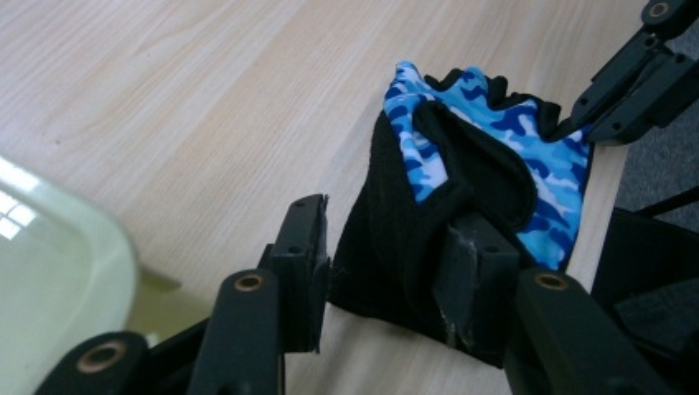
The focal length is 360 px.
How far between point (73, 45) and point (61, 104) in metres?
0.050

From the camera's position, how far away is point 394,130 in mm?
109

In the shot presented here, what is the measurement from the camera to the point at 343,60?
0.645 feet

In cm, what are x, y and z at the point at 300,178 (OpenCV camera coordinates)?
(-2.2, -0.8, 16.5)

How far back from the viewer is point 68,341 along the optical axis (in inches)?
5.42

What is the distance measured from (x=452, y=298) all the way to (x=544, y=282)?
20mm

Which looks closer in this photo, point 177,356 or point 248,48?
point 177,356

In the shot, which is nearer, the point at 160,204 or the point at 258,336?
the point at 258,336

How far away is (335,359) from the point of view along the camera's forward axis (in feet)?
0.424

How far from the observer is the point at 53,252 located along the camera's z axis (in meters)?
0.156

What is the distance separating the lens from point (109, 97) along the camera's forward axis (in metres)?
0.199

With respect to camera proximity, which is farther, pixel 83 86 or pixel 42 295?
pixel 83 86

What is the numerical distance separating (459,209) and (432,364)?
0.228 feet

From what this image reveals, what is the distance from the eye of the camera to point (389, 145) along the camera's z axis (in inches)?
4.19

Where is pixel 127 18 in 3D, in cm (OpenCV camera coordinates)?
(-14.3, -11.6, 23.0)

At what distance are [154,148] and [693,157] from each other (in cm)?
99.8

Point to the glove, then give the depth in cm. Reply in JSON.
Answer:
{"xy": [495, 155], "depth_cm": 13.1}

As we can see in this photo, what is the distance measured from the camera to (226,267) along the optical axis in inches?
5.83
